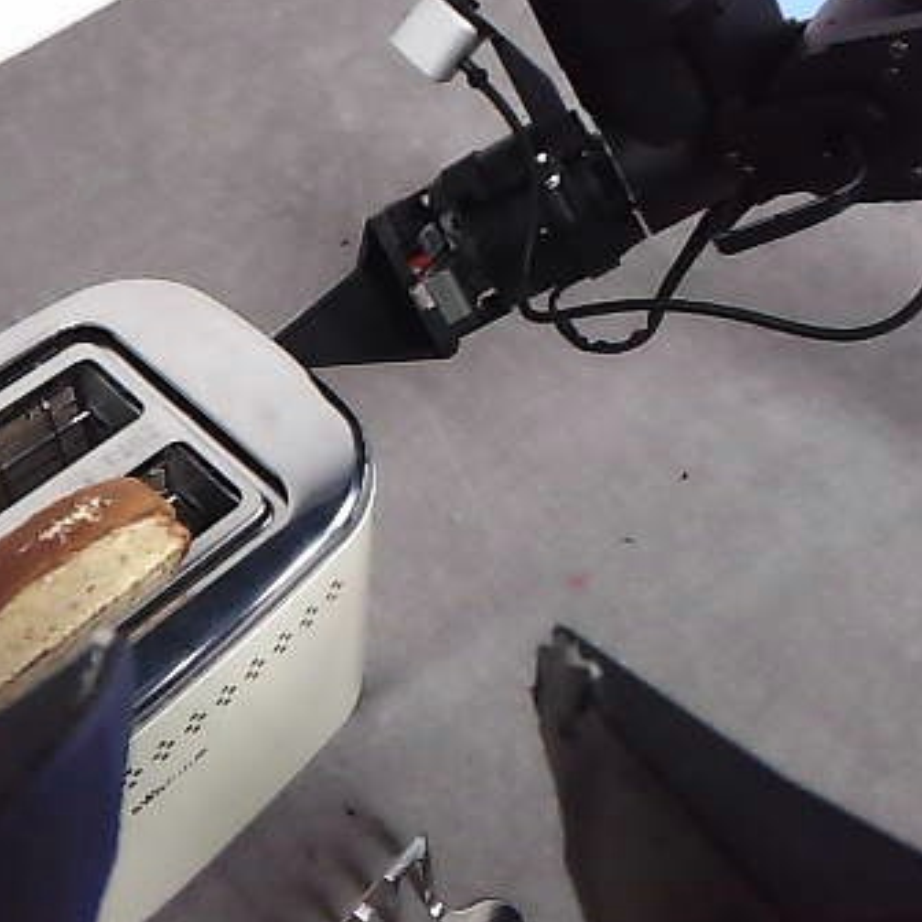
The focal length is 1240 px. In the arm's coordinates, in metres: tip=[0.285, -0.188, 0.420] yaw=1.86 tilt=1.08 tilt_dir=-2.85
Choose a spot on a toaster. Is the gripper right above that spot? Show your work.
Toaster: pixel (262, 500)
Spot straight below the gripper: below the picture
Error right in the picture ≈ -0.029 m
Error up in the picture ≈ 0.190 m
Picture right, in the arm's axes = (cos(yaw), sin(yaw)) = (cos(1.86), sin(1.86)) = (-0.285, 0.958)
Picture up, in the arm's axes = (-sin(yaw), cos(yaw)) = (-0.958, -0.285)
Move = error right × picture right + error up × picture up = -0.029 × (-0.285, 0.958) + 0.190 × (-0.958, -0.285) = (-0.174, -0.082) m
Goal = tip + move = (0.285, -0.188) + (-0.174, -0.082) = (0.111, -0.270) m
Distance to move = √((-0.174)² + (-0.082)²) = 0.192 m
Lined up (within 0.02 m)? 0.192 ≥ 0.02, so no
